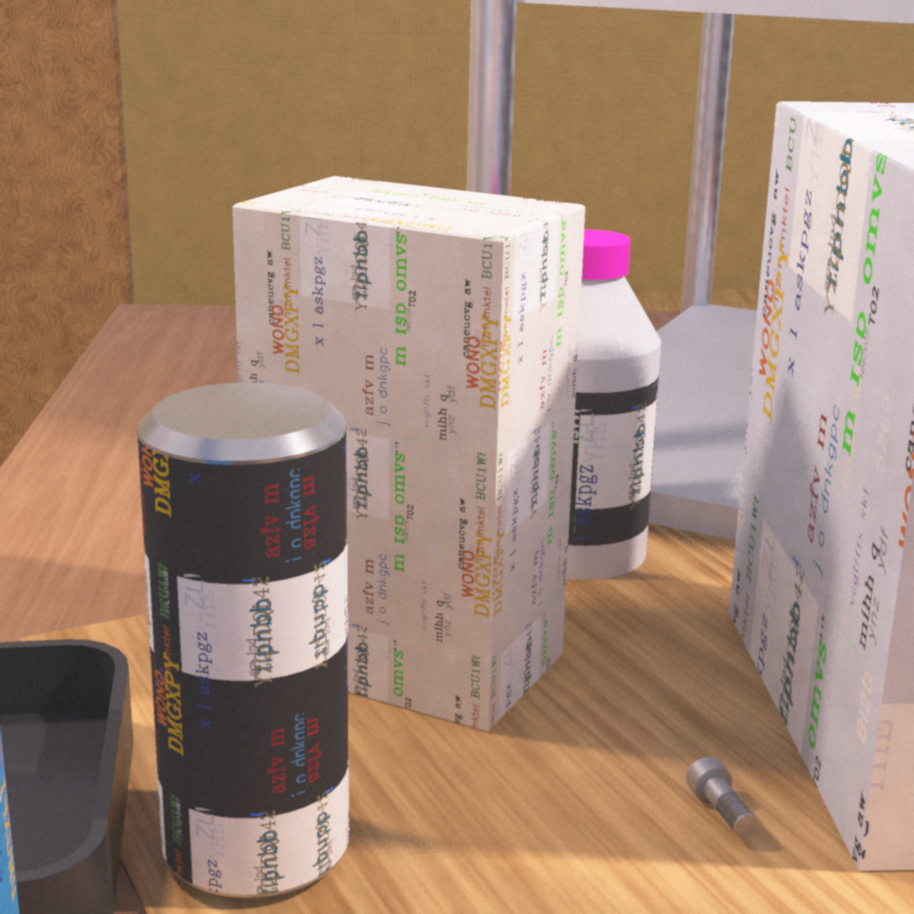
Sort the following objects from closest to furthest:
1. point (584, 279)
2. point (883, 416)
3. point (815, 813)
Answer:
1. point (883, 416)
2. point (815, 813)
3. point (584, 279)

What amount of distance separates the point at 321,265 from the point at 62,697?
0.545ft

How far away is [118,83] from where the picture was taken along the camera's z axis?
5.312ft

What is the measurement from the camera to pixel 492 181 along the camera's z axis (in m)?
0.63

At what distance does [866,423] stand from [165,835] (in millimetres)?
225

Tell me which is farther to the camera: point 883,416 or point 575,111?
point 575,111

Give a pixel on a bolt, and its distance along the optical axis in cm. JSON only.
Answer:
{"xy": [720, 794], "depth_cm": 44.4}

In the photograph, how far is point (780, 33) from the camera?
3814 millimetres

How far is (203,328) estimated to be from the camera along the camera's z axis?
0.94 metres

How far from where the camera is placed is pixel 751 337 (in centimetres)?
88.8

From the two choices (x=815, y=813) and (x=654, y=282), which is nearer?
(x=815, y=813)

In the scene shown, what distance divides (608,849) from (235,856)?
109 millimetres

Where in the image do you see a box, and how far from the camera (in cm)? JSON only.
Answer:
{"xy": [431, 419], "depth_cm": 46.4}

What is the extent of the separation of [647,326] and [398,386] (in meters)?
0.16

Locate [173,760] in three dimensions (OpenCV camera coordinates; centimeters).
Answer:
(-7.5, 8.1, 39.6)

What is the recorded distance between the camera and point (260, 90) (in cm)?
357.5

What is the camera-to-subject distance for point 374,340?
0.47 metres

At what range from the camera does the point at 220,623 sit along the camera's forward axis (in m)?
0.37

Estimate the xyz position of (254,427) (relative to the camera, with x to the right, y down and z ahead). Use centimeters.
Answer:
(-5.0, -0.7, 36.9)
